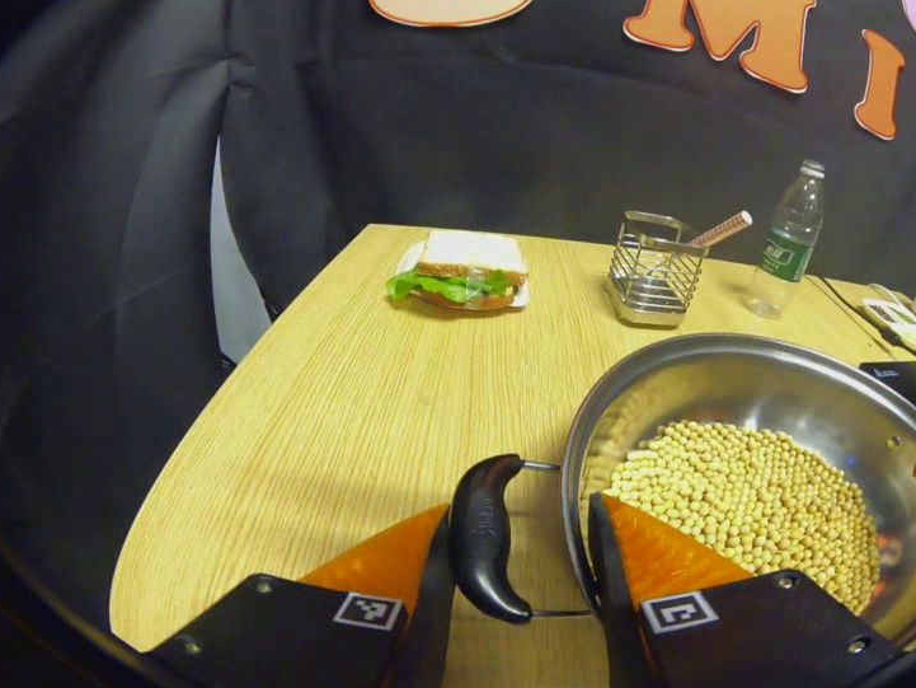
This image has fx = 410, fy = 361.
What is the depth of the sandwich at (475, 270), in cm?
38.1
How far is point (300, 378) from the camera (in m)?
0.266
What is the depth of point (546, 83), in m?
0.535
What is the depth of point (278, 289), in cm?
71.1
